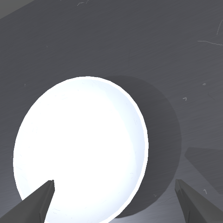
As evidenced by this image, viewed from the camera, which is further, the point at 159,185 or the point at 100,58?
the point at 100,58

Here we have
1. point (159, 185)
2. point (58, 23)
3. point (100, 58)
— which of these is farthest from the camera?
point (58, 23)

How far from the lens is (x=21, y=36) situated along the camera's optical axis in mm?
364

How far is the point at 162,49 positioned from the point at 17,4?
576 millimetres

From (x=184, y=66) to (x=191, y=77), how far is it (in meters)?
0.015

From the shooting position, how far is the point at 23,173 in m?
0.261

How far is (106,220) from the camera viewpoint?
0.207 m

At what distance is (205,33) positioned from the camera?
25.4 cm

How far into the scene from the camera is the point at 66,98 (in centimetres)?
27.4

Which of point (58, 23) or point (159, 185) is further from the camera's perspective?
point (58, 23)

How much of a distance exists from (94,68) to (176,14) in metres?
0.112

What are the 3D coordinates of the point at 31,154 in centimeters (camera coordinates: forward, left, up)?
(27.3, 8.7, -4.7)

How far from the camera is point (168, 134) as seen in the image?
0.793ft

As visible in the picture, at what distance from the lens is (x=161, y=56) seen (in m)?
0.267

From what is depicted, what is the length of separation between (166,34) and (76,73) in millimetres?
116

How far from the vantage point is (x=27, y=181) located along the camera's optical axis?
258 mm

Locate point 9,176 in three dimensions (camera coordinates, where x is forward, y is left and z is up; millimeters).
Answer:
(307, 126, -80)
